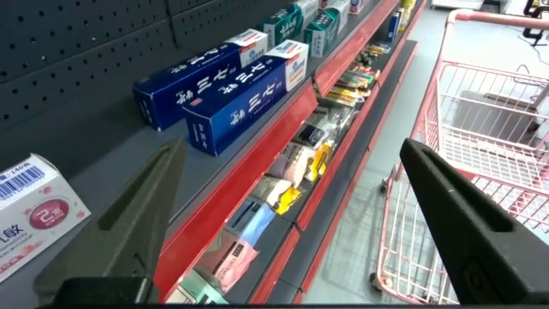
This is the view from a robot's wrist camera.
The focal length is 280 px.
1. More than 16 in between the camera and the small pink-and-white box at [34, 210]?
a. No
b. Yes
a. No
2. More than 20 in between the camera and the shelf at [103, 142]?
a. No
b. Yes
a. No
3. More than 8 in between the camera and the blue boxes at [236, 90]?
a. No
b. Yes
b. Yes
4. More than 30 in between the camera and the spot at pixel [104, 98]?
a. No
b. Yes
a. No
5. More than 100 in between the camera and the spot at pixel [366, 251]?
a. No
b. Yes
a. No
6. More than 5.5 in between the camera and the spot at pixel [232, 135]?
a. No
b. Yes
b. Yes
